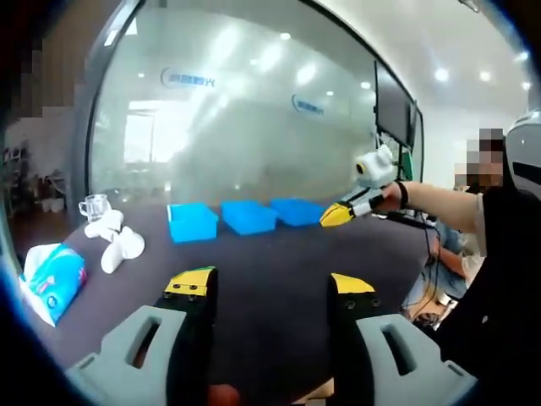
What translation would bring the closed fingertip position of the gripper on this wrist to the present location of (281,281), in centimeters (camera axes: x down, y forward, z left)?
(8.8, 14.4, -1.4)

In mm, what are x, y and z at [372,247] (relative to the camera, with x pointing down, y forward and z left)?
(134, 404, -253)

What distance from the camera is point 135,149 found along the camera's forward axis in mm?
506

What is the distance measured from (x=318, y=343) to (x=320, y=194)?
0.975m

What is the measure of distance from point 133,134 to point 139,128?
0.106 ft

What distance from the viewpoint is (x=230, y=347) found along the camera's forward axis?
13.3 centimetres

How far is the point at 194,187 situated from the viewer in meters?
0.670

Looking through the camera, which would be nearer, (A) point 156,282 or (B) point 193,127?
(A) point 156,282

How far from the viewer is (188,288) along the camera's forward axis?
7.5 centimetres

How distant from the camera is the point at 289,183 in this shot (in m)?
0.925

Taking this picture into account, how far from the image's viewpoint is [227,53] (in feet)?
1.964

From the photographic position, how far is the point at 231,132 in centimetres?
70.5

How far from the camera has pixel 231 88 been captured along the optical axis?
656mm

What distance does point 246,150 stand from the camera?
76.1 centimetres

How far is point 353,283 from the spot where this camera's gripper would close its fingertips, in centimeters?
6.0

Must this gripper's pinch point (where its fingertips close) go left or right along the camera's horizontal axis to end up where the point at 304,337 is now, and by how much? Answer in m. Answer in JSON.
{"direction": "right", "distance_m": 0.036}

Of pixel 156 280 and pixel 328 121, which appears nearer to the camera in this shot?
pixel 156 280

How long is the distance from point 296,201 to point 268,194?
21.1cm

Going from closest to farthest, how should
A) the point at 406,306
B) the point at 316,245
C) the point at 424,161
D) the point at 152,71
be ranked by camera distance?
the point at 406,306, the point at 316,245, the point at 152,71, the point at 424,161

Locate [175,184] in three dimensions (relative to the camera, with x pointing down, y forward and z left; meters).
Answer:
(-0.044, 0.625, 0.391)

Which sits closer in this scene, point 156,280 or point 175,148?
point 156,280

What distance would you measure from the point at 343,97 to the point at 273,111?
612mm

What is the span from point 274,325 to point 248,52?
0.969 metres

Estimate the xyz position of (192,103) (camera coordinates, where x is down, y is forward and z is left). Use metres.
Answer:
(-0.365, 0.587, 0.328)

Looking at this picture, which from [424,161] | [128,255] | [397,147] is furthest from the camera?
[424,161]

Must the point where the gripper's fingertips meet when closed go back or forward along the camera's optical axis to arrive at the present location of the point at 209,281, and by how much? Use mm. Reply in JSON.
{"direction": "back", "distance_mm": 40}

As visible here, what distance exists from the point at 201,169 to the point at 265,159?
29.6cm
